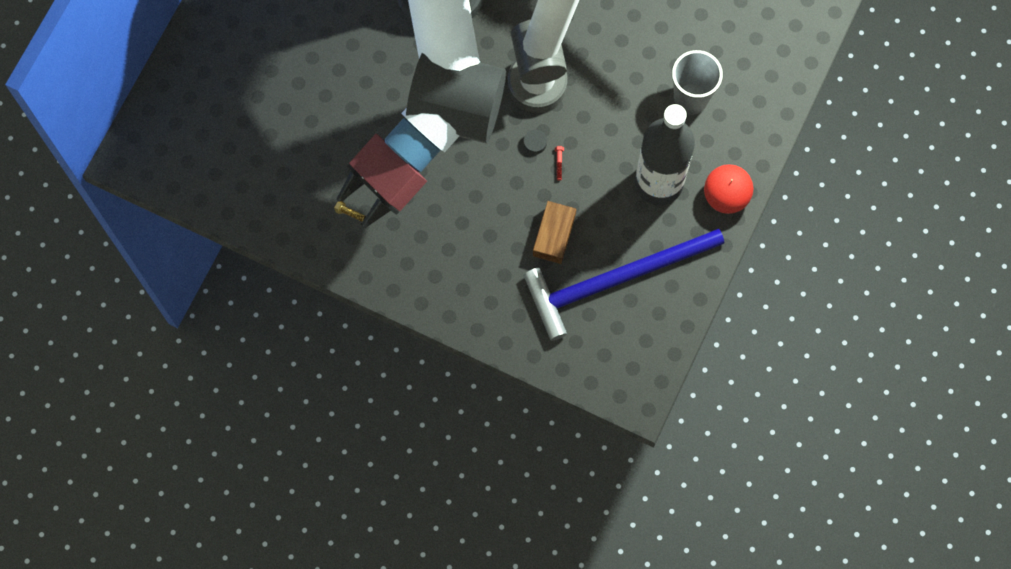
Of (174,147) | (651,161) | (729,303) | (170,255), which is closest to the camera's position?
(651,161)

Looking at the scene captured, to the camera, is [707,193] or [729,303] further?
[729,303]

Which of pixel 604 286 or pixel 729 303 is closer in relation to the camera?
pixel 604 286

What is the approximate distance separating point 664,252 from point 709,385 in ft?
3.208

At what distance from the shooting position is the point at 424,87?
2722mm

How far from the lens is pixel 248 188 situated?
9.914ft

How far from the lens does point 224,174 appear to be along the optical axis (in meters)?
3.028

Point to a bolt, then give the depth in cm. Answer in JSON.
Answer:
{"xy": [559, 162], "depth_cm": 302.3}

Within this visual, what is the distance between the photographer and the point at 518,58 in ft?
9.560

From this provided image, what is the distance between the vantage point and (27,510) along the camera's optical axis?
383.3cm

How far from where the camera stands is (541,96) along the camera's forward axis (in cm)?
302.5

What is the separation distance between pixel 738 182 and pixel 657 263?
0.173 meters

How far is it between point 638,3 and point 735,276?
99.2 centimetres

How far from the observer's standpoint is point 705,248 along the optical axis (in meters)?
2.975

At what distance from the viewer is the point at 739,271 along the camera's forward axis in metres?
3.962

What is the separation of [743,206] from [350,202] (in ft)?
1.987

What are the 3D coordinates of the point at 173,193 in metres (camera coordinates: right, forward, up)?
(-0.516, 3.020, 0.142)

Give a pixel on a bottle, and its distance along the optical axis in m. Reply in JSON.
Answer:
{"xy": [664, 158], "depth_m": 2.822}

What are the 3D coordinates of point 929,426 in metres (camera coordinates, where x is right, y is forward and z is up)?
(0.845, 3.877, -0.283)
